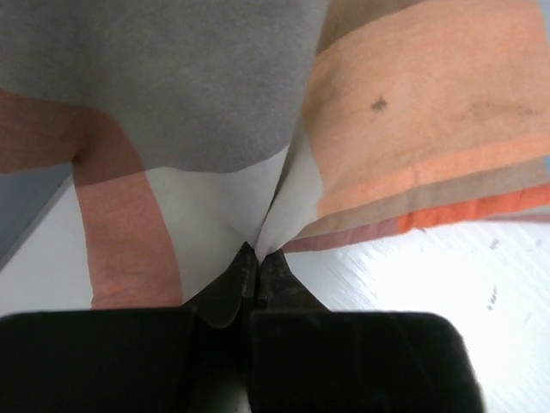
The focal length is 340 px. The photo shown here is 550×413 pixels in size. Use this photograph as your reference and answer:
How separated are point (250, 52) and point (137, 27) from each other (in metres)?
0.044

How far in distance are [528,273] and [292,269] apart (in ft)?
0.347

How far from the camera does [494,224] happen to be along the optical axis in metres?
0.147

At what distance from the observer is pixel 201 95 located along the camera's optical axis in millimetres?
136

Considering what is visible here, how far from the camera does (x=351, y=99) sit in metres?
0.136

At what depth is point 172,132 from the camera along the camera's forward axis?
14.1 cm

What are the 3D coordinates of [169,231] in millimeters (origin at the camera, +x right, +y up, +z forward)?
(-47, -9, 147)

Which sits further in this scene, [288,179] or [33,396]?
[288,179]

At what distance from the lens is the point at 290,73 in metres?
0.134

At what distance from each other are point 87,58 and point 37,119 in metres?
0.030

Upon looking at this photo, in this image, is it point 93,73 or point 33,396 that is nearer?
point 33,396

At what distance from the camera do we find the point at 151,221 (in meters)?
0.147

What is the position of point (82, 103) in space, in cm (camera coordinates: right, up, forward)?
(-8.0, 4.4, 13.6)

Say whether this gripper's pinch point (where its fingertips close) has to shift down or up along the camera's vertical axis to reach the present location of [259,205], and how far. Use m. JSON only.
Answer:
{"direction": "up", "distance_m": 0.019}

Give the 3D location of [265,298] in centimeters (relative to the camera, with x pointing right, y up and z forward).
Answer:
(-0.3, -2.2, 8.5)

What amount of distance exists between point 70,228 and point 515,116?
0.627 feet

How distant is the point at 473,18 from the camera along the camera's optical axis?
13.2cm

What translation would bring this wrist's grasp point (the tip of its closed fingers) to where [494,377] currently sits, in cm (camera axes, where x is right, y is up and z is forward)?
(10.5, -6.0, 0.3)

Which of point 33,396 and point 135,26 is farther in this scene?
point 135,26

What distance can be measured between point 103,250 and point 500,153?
0.172m

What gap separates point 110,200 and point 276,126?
78 mm

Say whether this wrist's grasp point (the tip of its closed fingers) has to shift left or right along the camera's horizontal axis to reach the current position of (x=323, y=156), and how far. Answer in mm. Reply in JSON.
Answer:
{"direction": "right", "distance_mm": 25}

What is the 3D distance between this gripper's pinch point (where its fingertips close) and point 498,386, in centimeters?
12.5

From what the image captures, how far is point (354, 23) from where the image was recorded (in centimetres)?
13.4

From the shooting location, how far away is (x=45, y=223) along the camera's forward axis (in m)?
0.144
